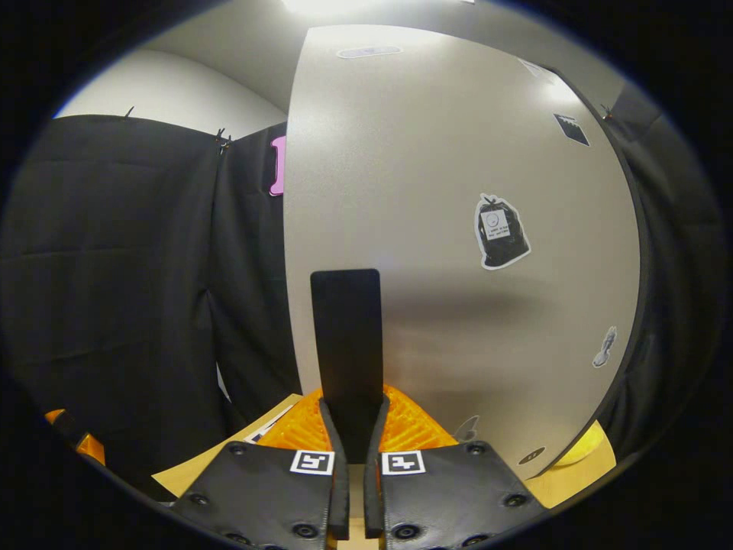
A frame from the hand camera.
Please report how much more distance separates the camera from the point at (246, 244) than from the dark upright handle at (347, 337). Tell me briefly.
Around 22.7 inches, I think.
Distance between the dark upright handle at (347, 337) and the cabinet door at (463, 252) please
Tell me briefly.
About 3.9 inches.
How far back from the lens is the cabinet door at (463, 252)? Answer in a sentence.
It's 6.2 inches away.
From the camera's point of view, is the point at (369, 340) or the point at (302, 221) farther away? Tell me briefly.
Looks like the point at (302, 221).
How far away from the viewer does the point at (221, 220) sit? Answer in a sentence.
I'd say 27.0 inches.
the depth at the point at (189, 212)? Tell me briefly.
Maybe 26.5 inches.
